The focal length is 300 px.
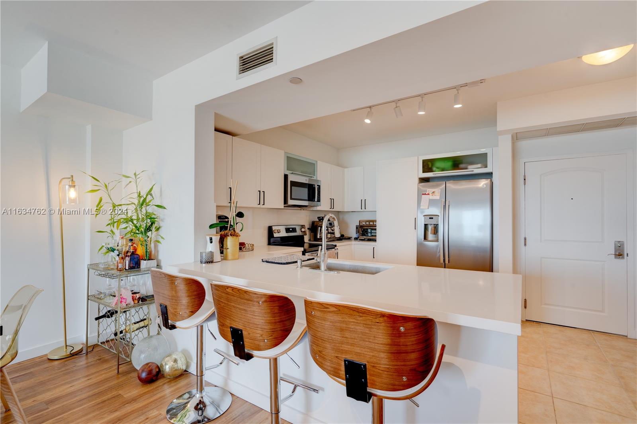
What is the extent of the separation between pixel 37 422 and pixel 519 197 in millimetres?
4786

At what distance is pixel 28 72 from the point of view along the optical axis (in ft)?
8.12

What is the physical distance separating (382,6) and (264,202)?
2420mm

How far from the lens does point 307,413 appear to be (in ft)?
5.81

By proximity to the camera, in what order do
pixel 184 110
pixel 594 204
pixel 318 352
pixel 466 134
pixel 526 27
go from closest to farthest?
pixel 318 352 < pixel 526 27 < pixel 184 110 < pixel 594 204 < pixel 466 134

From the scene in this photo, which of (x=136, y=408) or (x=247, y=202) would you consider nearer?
(x=136, y=408)

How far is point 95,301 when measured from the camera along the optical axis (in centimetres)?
268

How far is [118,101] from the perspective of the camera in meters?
2.57

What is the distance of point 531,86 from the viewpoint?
2.77 meters

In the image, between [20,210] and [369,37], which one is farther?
[20,210]

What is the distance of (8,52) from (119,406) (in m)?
2.75

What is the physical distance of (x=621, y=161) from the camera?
314 cm

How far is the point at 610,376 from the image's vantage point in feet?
7.79

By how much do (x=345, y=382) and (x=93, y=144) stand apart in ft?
10.8

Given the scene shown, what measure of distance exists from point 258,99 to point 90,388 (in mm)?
2486

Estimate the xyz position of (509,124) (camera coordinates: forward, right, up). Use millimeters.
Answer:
(3059, 1969, 902)

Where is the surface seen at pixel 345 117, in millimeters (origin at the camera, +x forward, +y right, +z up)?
(3717, 336, 1185)

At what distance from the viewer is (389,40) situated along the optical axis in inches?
58.9

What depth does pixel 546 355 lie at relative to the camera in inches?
107

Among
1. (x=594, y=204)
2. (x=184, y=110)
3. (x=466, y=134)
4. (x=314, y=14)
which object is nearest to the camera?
(x=314, y=14)

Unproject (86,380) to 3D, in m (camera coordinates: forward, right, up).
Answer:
(2.31, -1.80, -1.31)

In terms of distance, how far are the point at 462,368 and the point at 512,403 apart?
21cm

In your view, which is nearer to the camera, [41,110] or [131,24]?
[131,24]
